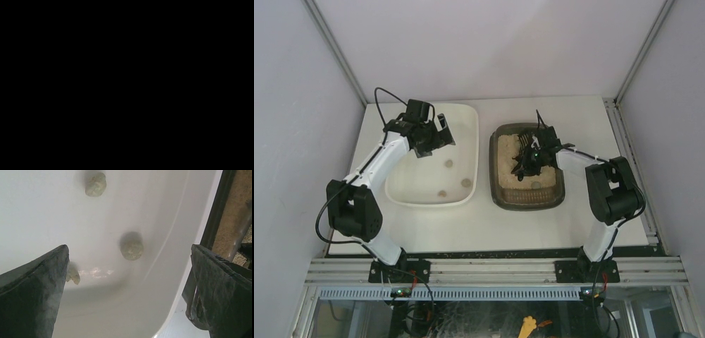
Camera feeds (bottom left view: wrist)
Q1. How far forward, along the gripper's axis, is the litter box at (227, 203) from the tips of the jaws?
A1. About 12.2 centimeters.

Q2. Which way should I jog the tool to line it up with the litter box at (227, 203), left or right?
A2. Right, judging by the image.

